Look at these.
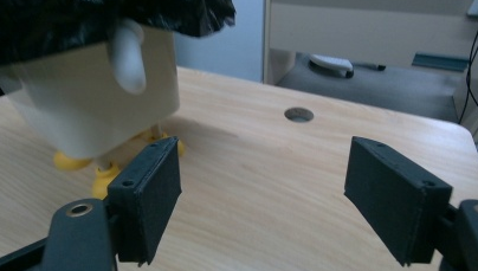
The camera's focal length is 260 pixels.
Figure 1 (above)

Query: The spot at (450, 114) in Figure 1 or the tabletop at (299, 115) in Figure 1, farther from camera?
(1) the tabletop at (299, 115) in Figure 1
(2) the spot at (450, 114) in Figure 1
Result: (2) the spot at (450, 114) in Figure 1
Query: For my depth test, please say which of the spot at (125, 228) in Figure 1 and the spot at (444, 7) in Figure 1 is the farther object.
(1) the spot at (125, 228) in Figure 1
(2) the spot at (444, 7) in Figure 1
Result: (2) the spot at (444, 7) in Figure 1
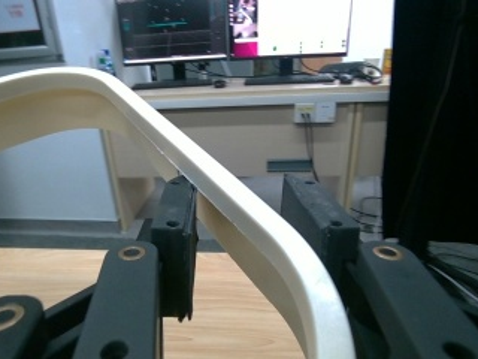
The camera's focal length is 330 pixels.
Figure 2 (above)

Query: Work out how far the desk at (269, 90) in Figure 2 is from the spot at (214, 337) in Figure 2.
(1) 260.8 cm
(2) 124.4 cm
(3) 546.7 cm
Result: (2) 124.4 cm
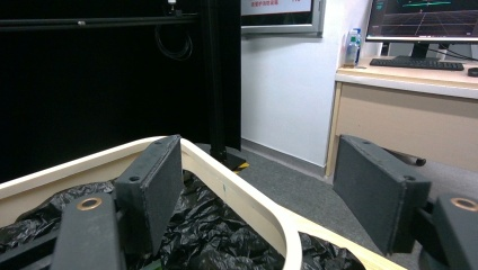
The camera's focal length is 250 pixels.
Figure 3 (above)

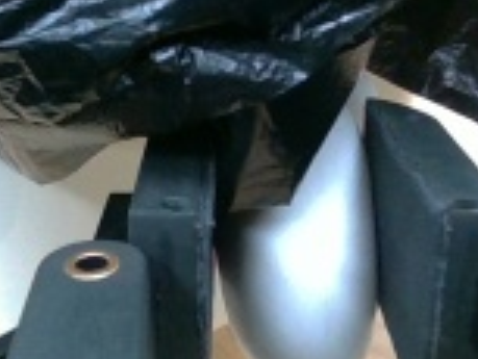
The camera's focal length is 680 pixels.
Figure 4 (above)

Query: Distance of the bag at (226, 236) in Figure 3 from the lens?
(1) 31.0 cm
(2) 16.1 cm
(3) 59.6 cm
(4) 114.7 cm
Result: (2) 16.1 cm
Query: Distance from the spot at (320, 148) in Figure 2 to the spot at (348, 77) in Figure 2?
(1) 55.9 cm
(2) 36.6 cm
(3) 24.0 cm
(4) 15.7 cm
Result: (2) 36.6 cm
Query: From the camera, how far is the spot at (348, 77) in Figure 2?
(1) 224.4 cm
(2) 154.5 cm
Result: (2) 154.5 cm
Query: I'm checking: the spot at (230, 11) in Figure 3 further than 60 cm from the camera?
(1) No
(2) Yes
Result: (2) Yes
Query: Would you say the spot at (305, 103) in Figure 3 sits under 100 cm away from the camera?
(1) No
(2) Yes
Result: (1) No
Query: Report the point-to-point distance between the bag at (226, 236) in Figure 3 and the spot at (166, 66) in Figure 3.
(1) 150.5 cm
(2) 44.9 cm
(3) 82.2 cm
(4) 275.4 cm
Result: (1) 150.5 cm
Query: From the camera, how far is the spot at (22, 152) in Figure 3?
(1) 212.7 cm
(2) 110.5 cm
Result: (2) 110.5 cm
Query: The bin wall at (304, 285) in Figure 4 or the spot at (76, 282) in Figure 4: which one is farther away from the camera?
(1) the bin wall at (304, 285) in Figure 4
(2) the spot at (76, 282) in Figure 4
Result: (1) the bin wall at (304, 285) in Figure 4
